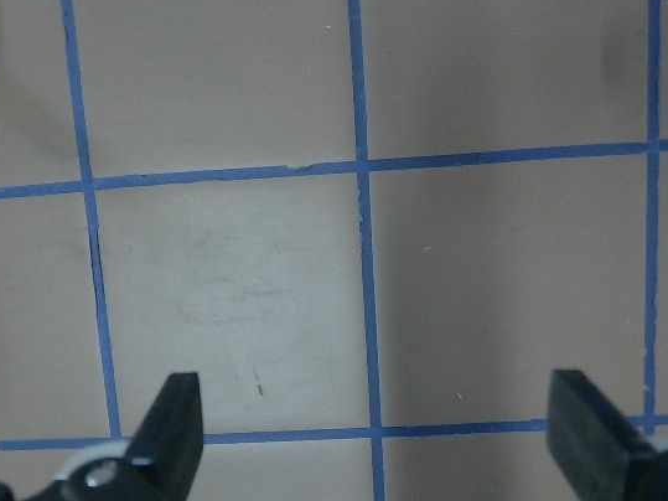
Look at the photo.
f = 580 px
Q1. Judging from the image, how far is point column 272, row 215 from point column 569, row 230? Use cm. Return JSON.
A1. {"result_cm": 25.1}

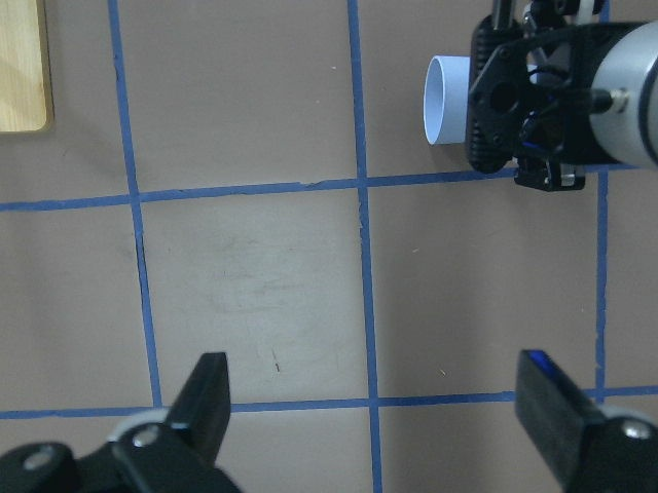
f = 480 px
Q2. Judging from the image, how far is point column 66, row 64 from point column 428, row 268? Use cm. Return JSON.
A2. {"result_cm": 42.2}

